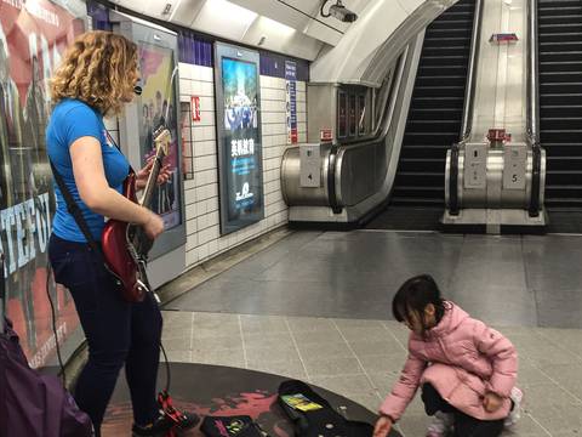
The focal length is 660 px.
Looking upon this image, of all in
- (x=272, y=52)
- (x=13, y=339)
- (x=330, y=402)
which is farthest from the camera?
(x=272, y=52)

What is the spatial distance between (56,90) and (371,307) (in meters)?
3.19

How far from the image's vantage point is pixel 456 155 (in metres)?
8.34

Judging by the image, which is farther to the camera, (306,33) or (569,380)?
(306,33)

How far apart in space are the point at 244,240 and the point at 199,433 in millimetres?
4485

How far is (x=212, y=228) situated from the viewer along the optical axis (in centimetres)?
632

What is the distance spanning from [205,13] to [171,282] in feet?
7.75

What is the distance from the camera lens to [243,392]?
321cm

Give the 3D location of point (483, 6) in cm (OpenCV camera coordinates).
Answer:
(406, -447, 1379)

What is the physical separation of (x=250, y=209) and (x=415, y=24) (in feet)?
13.5

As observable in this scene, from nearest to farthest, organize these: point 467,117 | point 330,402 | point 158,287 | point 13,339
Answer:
point 13,339 → point 330,402 → point 158,287 → point 467,117

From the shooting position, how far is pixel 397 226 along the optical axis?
8459mm

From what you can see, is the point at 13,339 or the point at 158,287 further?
the point at 158,287

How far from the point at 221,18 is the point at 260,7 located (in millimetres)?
541

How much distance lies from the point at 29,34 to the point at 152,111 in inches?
67.9

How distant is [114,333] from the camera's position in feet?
7.32

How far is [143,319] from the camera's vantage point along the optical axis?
246 cm

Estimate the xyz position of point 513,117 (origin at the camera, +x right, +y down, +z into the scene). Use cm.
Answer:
(369, -168, 1083)

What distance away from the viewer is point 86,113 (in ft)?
6.80

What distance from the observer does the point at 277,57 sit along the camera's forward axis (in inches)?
313

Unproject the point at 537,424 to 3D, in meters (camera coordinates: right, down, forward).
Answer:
(1.09, 0.91, 2.88)

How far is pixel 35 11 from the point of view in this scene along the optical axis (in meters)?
3.12

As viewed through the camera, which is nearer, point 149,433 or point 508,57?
point 149,433
